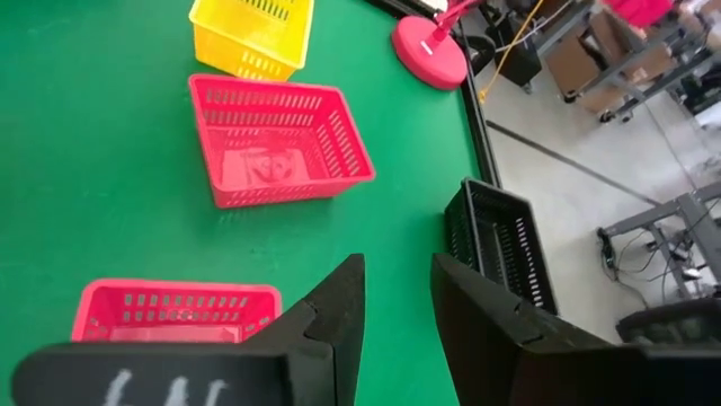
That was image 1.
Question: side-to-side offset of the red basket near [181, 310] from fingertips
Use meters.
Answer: Just about 0.131 m to the left.

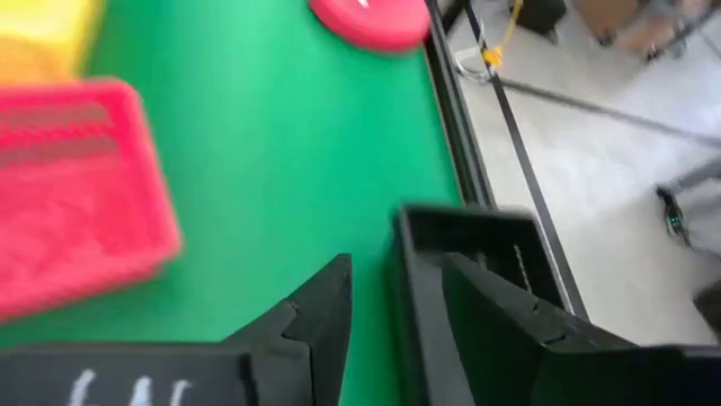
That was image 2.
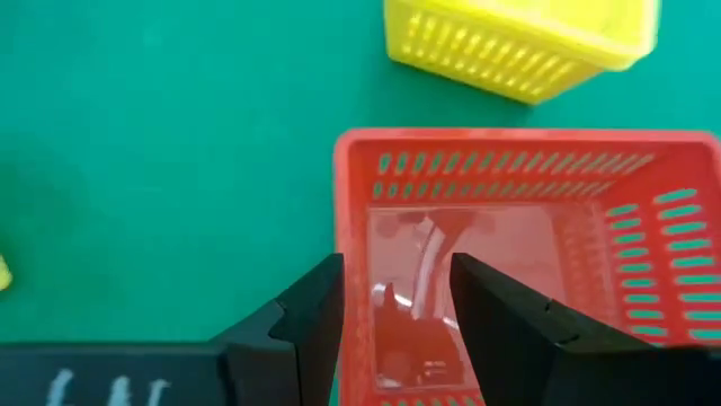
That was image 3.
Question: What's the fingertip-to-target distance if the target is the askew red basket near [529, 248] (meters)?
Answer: 0.101 m, roughly.

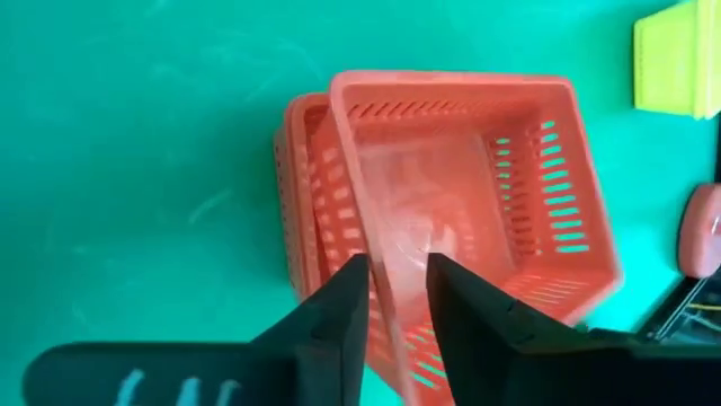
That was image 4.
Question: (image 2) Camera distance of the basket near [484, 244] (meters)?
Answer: Close to 0.286 m.

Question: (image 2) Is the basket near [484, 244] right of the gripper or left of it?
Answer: right

